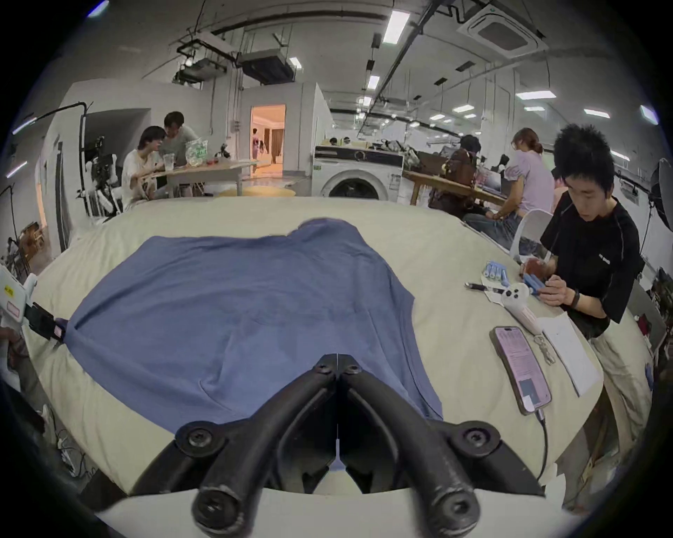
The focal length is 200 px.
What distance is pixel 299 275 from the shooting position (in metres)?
0.35

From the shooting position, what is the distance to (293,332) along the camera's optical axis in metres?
0.25

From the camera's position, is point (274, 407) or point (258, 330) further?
point (258, 330)

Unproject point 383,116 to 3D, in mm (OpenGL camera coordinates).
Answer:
(1780, 5792, -6007)

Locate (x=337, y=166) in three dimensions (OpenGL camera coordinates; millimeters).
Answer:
(8, 658, -1166)

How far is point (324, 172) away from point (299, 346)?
47.49 inches

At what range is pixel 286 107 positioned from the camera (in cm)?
449.1

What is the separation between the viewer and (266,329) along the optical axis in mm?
244

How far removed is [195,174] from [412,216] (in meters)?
1.27

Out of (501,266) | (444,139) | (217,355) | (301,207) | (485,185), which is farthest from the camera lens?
(444,139)

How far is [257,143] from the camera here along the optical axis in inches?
205.46

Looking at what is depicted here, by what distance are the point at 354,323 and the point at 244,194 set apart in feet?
5.79

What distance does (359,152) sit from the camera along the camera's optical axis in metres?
1.11

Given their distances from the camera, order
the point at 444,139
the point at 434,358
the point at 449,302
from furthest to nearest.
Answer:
the point at 444,139 > the point at 449,302 > the point at 434,358

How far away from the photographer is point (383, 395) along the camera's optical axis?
0.226 ft

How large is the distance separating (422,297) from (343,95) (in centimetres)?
827.1

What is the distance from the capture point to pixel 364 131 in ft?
20.55

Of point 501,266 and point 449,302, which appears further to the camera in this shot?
point 501,266

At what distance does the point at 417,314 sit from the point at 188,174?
1433mm

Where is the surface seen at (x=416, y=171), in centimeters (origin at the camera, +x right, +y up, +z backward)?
(57.5, 69.6, -124.4)

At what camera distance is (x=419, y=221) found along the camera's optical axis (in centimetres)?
75.4

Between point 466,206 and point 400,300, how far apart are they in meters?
1.60

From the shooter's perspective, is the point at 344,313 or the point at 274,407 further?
the point at 344,313
